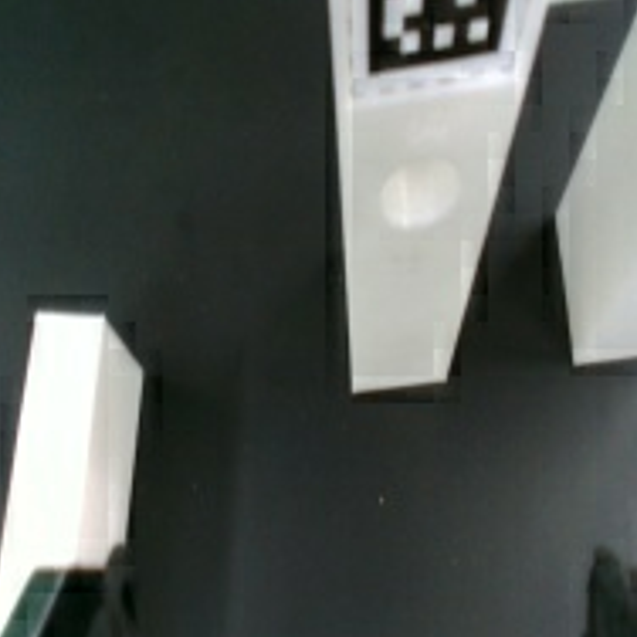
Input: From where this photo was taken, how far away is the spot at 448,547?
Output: 16.1 centimetres
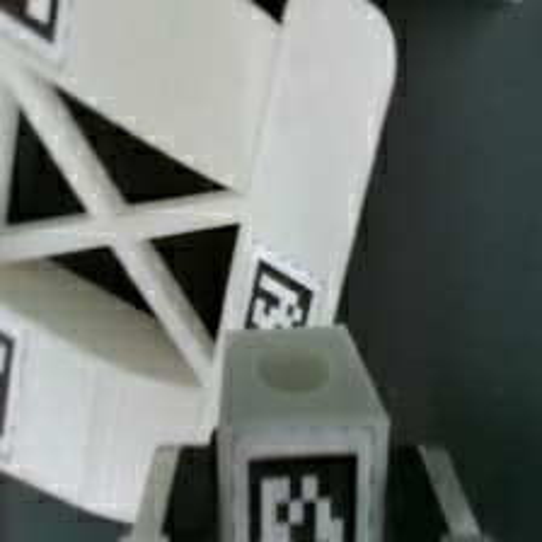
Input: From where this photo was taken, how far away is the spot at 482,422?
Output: 16.0 centimetres
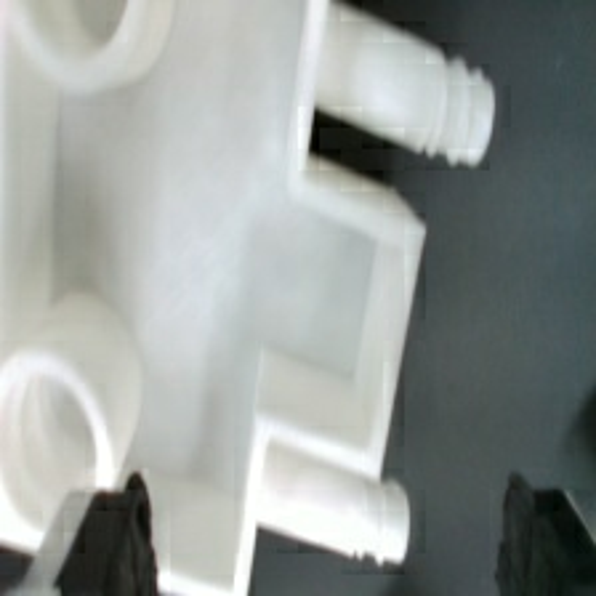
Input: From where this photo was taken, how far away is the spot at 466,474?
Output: 14.8 centimetres
